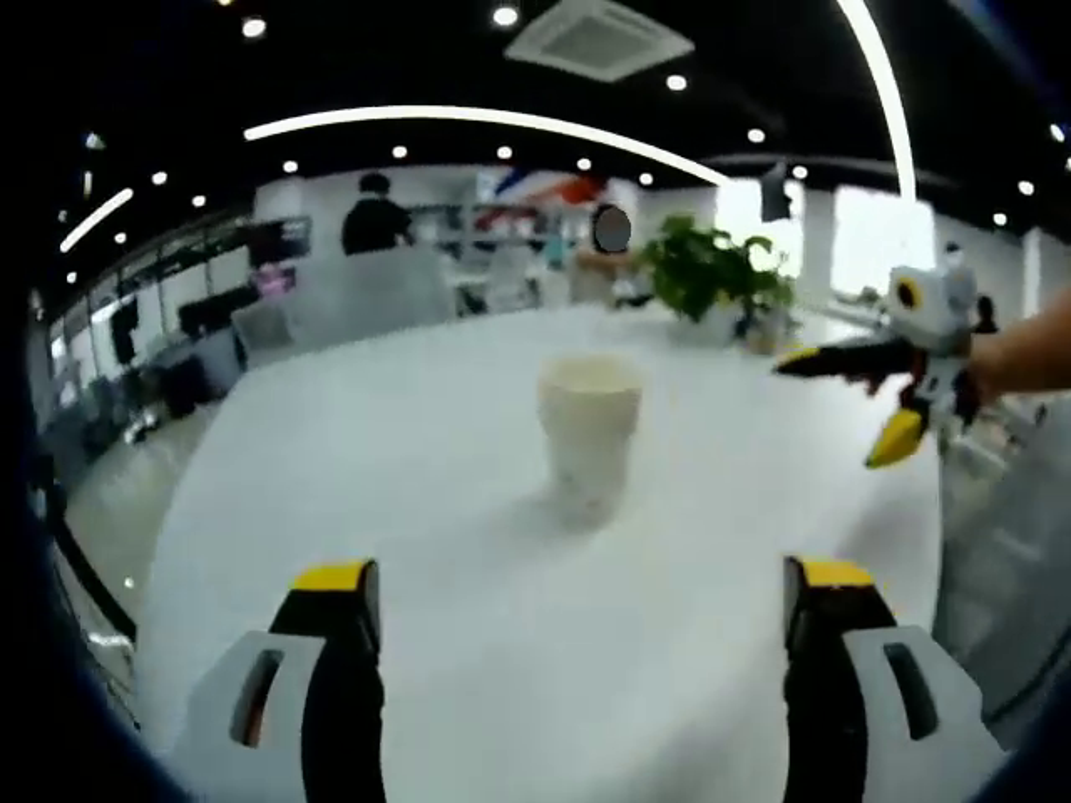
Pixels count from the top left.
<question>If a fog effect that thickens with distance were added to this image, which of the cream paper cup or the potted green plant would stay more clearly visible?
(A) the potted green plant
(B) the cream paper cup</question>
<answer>(B)</answer>
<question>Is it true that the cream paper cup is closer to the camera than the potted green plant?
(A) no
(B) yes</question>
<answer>(B)</answer>
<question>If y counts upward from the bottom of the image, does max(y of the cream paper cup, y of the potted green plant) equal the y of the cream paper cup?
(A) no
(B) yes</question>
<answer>(A)</answer>
